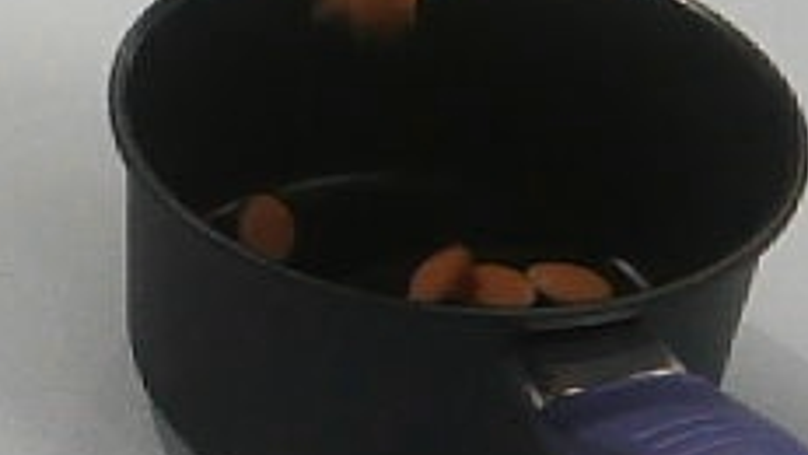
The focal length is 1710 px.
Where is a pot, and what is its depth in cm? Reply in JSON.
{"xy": [568, 110], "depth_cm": 48.0}
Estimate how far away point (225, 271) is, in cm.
38.3
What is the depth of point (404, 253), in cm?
50.4
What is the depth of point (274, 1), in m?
0.484
